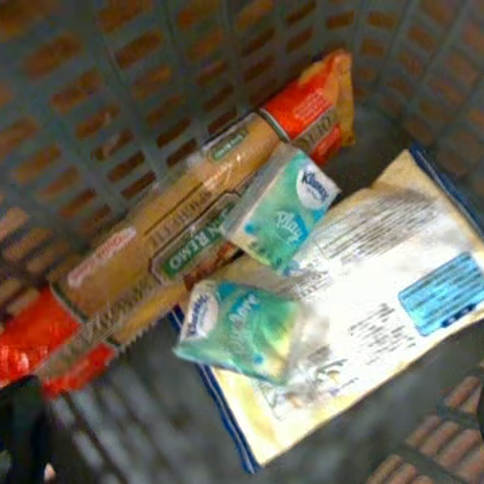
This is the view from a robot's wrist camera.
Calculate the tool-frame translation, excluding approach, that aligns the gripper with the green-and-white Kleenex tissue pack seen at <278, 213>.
0.008 m to the right; 0.037 m down.
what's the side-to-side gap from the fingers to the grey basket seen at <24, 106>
0.105 m to the left.
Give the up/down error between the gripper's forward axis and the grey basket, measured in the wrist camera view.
0.042 m up.
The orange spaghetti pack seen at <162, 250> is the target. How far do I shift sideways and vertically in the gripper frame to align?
0.069 m to the left; 0.059 m down.
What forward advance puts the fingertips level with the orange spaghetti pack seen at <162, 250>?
0.186 m.
